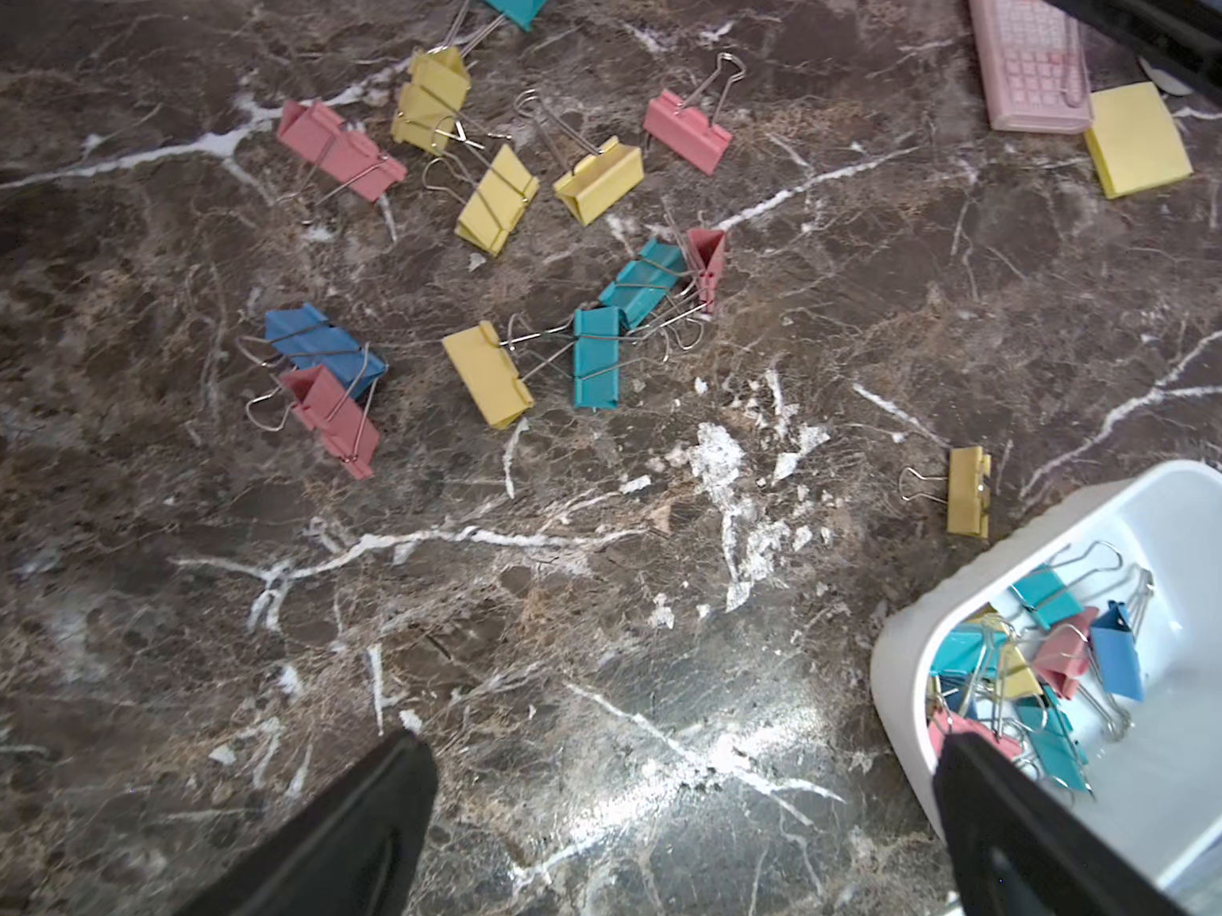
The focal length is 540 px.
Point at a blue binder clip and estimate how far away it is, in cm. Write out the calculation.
Pixel: (598, 324)
Edge pixels: (597, 309), (597, 408)
Size in the image = 408 - 309 = 99 px
Actual size ≈ 5.3 cm
Distance = focal length * actual size / size in the image = 540 * 5.3 / 99 = 28.9 cm
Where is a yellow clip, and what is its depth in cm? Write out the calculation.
Pixel: (476, 353)
Edge pixels: (464, 330), (514, 420)
Size in the image = sqrt((514 - 464)^2 + (420 - 330)^2) = 103 px
Actual size ≈ 5.2 cm
Distance = focal length * actual size / size in the image = 540 * 5.2 / 103 = 27.3 cm
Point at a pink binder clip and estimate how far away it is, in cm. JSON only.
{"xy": [677, 122], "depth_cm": 32.5}
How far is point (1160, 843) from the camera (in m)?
0.280
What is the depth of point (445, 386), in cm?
29.4
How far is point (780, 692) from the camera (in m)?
0.307
